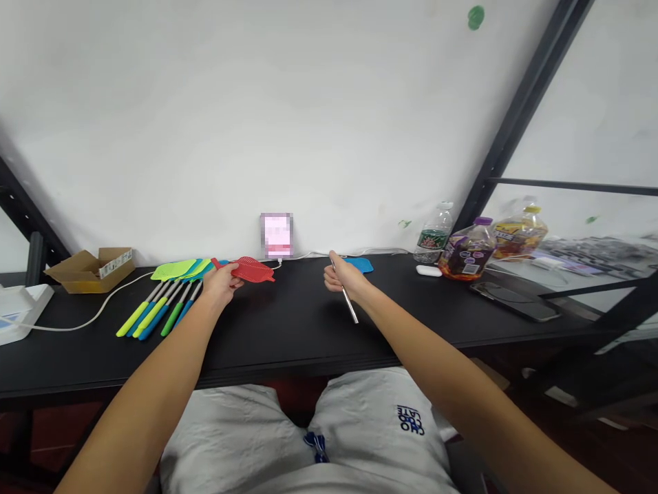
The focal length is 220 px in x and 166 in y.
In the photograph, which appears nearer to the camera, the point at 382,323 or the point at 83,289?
the point at 382,323

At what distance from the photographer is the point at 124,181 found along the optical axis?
46.3 centimetres

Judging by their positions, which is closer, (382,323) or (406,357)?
(406,357)

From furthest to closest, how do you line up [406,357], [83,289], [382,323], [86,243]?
1. [86,243]
2. [83,289]
3. [382,323]
4. [406,357]

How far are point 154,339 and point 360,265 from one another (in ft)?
1.67

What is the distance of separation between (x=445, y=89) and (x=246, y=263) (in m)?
0.69

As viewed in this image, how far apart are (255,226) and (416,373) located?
1.765ft

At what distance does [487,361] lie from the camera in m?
1.06

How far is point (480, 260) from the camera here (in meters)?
0.58

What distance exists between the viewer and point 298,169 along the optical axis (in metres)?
0.57

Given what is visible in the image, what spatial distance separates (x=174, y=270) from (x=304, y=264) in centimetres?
36.9

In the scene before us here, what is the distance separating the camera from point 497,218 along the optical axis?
2.582 feet

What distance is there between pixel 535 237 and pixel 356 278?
0.61m

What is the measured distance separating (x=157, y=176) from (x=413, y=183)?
0.69 m

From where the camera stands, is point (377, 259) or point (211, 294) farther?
point (377, 259)

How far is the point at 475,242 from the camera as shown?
56.2cm

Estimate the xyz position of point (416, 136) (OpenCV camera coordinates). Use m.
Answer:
(0.211, -0.365, 0.596)

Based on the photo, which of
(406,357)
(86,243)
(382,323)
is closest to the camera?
(406,357)

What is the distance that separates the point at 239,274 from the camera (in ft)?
1.46

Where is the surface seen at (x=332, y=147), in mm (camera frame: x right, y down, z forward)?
(4, -331, 564)

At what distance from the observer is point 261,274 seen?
467 millimetres

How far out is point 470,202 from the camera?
2.403 ft

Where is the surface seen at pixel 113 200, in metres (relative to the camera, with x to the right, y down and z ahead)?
(-0.547, -0.157, 0.473)
